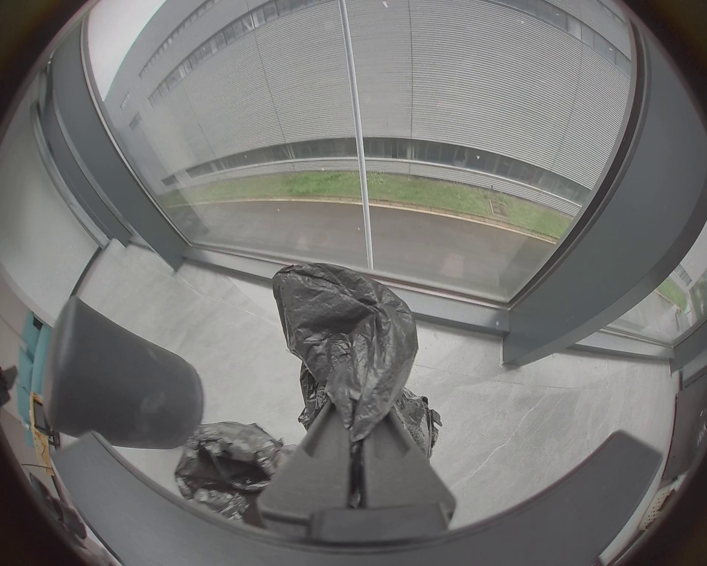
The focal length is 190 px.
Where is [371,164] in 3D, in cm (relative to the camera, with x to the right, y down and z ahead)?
(3.4, -20.9, 30.5)

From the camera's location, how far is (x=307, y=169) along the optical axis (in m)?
0.348

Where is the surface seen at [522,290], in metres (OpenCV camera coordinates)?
(0.439, 0.016, 0.395)

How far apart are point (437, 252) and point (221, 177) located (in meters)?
0.590

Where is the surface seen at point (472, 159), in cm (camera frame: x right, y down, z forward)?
(18.8, -19.3, 23.7)

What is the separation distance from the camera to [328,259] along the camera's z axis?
0.575 metres

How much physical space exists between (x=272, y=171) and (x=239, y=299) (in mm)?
476

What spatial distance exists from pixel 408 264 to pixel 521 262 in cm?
27.6

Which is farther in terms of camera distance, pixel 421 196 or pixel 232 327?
pixel 232 327

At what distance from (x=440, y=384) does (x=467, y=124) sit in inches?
21.17

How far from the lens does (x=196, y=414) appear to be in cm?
39.8

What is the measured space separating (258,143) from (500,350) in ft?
2.585

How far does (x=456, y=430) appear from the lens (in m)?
0.360

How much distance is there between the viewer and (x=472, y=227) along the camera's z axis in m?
0.334

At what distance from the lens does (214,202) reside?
0.510m

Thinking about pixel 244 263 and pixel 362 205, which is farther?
pixel 244 263

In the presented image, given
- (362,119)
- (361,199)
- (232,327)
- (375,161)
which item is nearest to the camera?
(362,119)

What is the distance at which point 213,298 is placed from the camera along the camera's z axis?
667 millimetres

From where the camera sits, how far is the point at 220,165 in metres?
0.381

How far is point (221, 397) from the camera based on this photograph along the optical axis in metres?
0.455

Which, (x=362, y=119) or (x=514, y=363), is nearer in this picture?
(x=362, y=119)

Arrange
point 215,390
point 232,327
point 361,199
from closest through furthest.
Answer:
point 361,199
point 215,390
point 232,327

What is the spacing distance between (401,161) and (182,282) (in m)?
1.043
